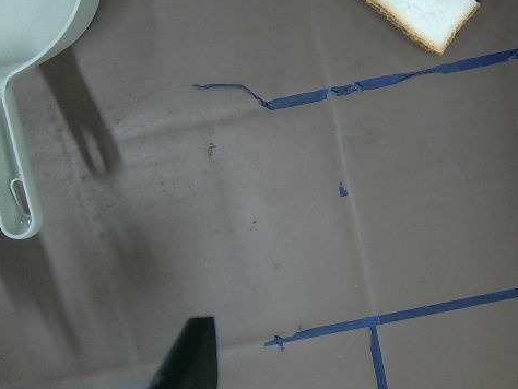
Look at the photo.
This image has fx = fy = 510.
Carrying the dustpan handle to the bread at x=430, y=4 means a horizontal move to the right in the frame.
The way the dustpan handle must go, vertically in the frame, to land at the bread is up.
